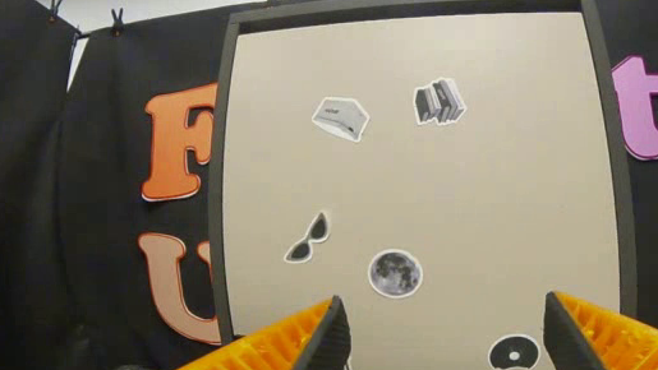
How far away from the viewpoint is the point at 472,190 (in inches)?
13.55

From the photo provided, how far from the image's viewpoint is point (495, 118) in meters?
0.344

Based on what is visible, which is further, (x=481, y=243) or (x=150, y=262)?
(x=150, y=262)

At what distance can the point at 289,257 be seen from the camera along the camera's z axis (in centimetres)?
38.7

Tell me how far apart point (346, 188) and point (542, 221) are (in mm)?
175

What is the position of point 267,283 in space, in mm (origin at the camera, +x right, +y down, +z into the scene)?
(-62, 108, 392)

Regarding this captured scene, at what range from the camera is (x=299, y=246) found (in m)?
0.385

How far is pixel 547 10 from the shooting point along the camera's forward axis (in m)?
0.338

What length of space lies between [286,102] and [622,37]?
1.034 metres

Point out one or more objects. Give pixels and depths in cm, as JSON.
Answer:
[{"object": "shoe cabinet", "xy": [435, 186], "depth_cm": 35.4}]

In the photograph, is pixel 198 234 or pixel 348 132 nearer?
pixel 348 132

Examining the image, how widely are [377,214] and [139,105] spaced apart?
0.973 meters

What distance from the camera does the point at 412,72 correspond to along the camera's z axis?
37.2 cm

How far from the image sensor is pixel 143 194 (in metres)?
1.043

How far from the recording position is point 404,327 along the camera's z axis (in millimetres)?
350

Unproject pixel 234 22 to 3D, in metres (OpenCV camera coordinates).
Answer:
(-0.118, -0.204, 0.439)

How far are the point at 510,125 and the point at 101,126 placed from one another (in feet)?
3.773

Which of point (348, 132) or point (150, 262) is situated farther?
point (150, 262)
